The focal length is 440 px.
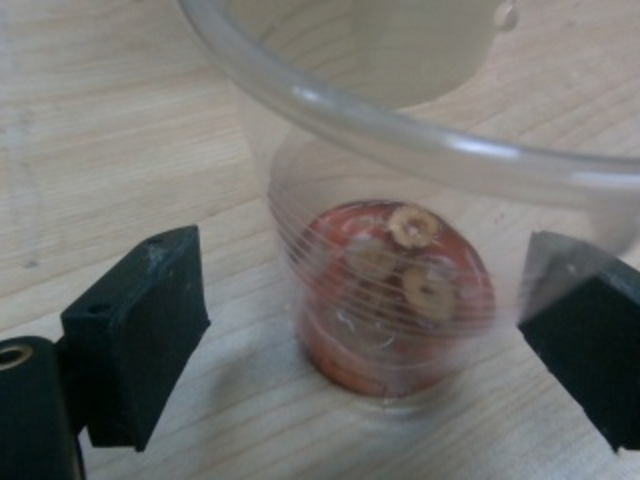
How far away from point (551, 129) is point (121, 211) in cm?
16.3

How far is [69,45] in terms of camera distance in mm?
194

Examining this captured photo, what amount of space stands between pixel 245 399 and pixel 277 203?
0.196 ft

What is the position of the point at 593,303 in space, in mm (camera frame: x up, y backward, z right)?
(-11, -76, 48)

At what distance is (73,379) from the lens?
6.6 cm

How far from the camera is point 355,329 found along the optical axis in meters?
0.09

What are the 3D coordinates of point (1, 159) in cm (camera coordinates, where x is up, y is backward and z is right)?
(2.9, -15.7, -11.6)

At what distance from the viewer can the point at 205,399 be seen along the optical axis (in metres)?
0.11

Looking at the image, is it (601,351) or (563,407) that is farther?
(563,407)

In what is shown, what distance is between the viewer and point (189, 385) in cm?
11.7

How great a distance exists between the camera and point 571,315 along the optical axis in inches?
3.20

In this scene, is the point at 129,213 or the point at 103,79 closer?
the point at 129,213

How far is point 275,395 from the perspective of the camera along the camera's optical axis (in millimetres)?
115

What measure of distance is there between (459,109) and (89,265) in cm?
14.9

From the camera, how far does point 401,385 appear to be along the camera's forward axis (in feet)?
0.33

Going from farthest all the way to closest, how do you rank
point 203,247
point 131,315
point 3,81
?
point 3,81, point 203,247, point 131,315

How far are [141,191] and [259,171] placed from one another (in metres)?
0.04
